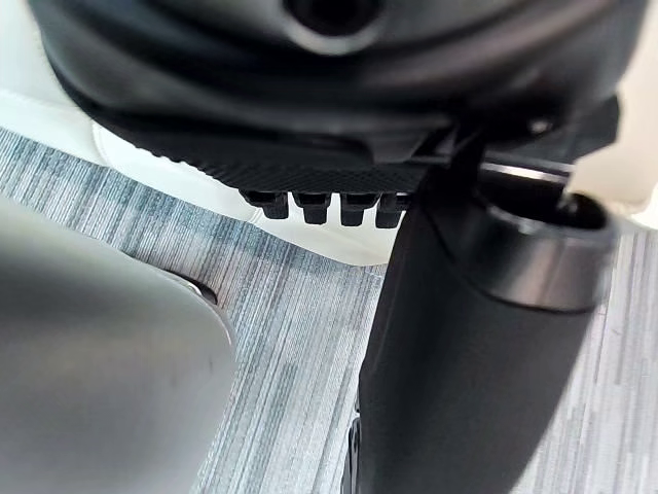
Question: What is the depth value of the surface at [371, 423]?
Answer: The surface at [371, 423] sits about 2.4 inches away.

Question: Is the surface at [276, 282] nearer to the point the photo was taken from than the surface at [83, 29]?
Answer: Nope.

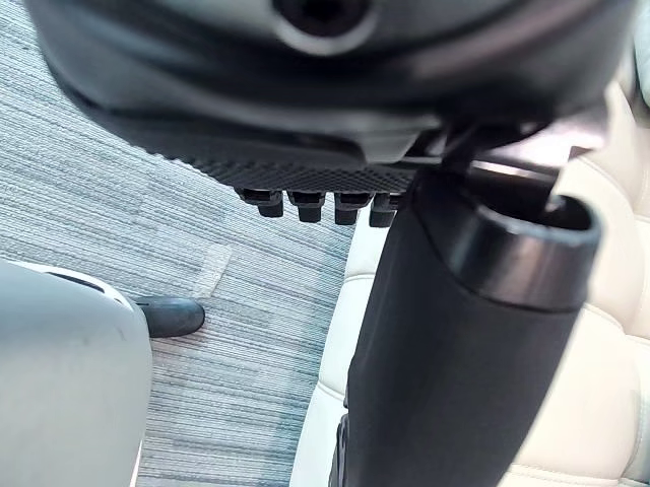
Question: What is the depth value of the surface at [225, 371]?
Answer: The surface at [225, 371] sits about 22.7 inches away.

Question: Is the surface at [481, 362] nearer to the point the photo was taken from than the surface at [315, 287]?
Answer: Yep.

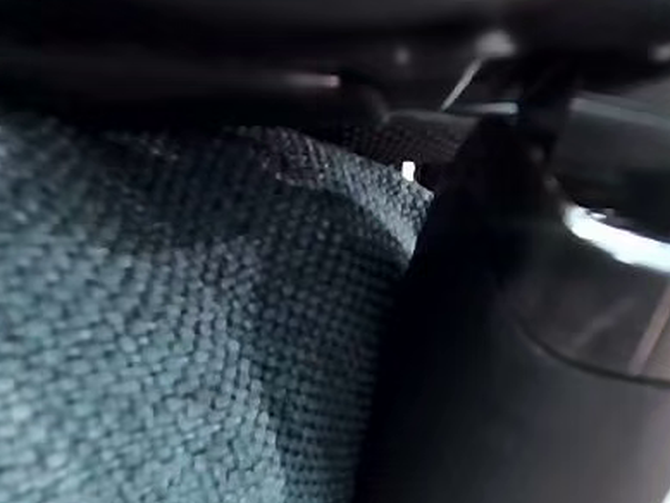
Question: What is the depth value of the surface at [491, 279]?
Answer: The surface at [491, 279] sits about 2.0 inches away.

